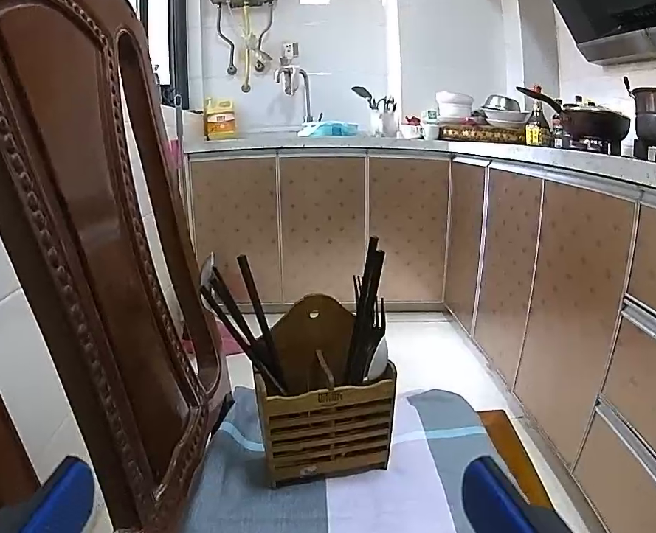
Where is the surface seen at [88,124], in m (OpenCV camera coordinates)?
(-0.197, -0.128, 0.333)

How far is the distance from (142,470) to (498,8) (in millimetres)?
2412

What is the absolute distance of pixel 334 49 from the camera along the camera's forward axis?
2224mm

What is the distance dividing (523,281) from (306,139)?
41.71 inches

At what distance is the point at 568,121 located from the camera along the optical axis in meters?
1.308

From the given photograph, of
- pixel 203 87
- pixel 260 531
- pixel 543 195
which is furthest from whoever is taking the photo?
pixel 203 87

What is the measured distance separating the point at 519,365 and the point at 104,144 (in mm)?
1307

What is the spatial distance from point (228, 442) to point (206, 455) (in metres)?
0.036

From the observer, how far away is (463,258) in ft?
6.015

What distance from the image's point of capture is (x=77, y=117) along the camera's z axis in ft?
1.036

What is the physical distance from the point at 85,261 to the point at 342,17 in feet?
7.606

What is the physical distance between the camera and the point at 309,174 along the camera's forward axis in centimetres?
191.8

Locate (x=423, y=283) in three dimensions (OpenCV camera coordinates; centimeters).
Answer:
(44.3, 7.2, 208.3)

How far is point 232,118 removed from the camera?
2.288 metres

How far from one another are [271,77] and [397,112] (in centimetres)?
70.0

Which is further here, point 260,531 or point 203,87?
point 203,87

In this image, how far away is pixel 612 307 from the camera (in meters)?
0.853

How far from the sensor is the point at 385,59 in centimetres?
223.8

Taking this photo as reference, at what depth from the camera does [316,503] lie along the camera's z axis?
43.9 cm

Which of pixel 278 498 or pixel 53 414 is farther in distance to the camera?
pixel 53 414

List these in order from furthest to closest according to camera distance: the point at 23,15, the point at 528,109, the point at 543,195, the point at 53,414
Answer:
the point at 528,109, the point at 543,195, the point at 53,414, the point at 23,15

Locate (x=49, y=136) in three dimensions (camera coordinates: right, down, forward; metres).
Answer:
(-0.193, -0.101, 0.271)
